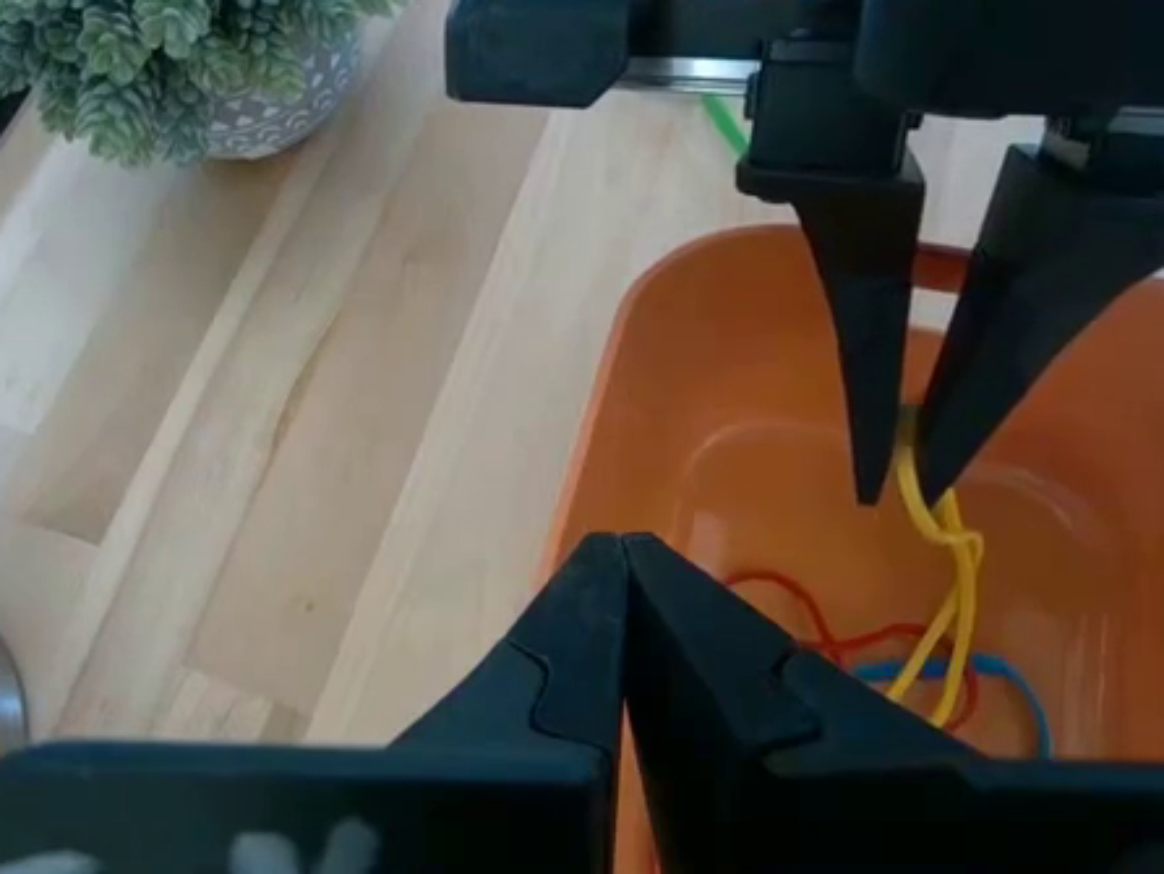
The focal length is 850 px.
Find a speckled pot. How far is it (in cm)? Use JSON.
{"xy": [259, 126], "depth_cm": 29.9}
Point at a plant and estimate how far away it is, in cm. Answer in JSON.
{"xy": [137, 32], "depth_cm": 23.4}
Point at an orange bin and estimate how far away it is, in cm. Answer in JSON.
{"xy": [1160, 463], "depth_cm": 20.3}
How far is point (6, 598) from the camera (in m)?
0.27
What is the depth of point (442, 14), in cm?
35.2
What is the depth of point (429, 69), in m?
0.34
